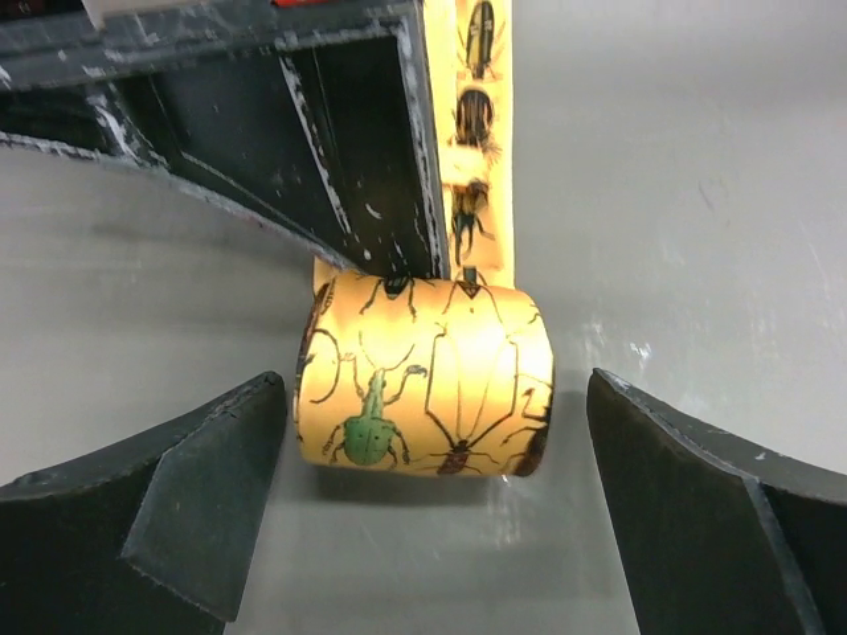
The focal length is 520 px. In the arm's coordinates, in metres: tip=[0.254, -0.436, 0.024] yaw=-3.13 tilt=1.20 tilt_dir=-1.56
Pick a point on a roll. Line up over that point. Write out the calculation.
Roll: pixel (424, 389)
Going straight down, the gripper lands at: (433, 384)
Gap right in the image: about -0.002 m
Gap up in the image: about -0.008 m
Image right, in the arm's axes = (cos(yaw), sin(yaw)) = (cos(-3.13), sin(-3.13)) = (-1.000, -0.012)
Image up, in the arm's axes = (-sin(yaw), cos(yaw)) = (0.012, -1.000)
Move = gap right * image right + gap up * image up = -0.002 * (-1.000, -0.012) + (-0.008) * (0.012, -1.000) = (0.002, 0.008) m
New position = tip + move = (0.254, -0.436) + (0.002, 0.008) = (0.256, -0.428) m
Distance to move = sqrt(0.002^2 + 0.008^2) = 0.008 m
Lined up before moving (within 0.02 m)? 0.008 < 0.02, so yes
